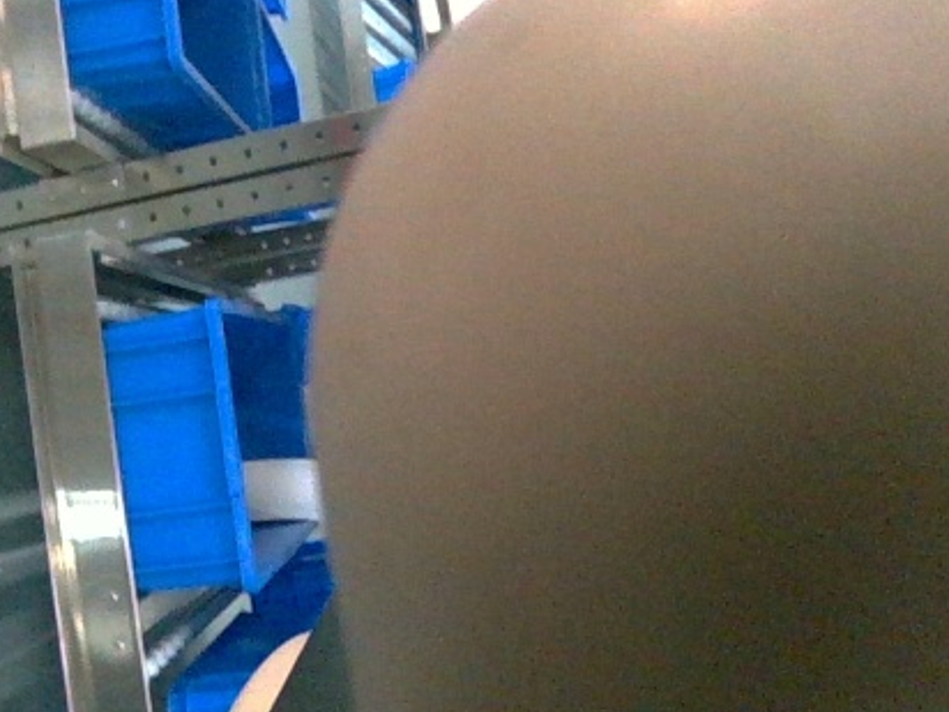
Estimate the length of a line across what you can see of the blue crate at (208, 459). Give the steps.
Real span ≈ 32.8 cm
Edges: (205, 305), (211, 584)
Apparent span = sqrt((211 - 205)^2 + (584 - 305)^2) = 279 px
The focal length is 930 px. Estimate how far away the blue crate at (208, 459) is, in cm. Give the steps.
Depth = focal length * real span / apparent span = 930 * 32.8 / 279 = 109.3 cm
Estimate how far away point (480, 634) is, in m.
0.061
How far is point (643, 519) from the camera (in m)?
0.054
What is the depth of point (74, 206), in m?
1.249
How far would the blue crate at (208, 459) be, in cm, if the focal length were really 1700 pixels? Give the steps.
Depth = focal length * real span / apparent span = 1700 * 32.8 / 279 = 199.9 cm
